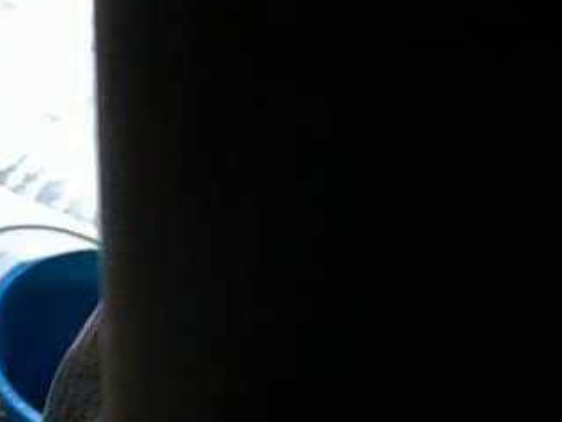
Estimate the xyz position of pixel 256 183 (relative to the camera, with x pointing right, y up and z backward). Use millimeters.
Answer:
(-2, 2, -55)

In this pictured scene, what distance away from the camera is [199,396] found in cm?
6.3

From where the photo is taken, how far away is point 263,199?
55mm

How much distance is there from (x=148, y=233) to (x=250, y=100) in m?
0.01

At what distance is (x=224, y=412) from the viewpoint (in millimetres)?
63

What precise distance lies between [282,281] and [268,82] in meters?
0.01

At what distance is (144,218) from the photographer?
5.7 cm

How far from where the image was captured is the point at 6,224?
1.17 metres

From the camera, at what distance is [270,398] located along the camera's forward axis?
61 mm

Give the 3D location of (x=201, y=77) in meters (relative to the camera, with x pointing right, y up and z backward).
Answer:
(-0.006, 0.010, -0.052)

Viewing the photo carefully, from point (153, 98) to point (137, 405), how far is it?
29mm

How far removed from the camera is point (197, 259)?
58mm

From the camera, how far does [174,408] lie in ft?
0.21

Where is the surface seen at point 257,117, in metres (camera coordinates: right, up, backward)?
(-0.002, 0.007, -0.053)

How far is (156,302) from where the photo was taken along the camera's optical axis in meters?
0.06

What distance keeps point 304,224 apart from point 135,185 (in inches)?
0.54
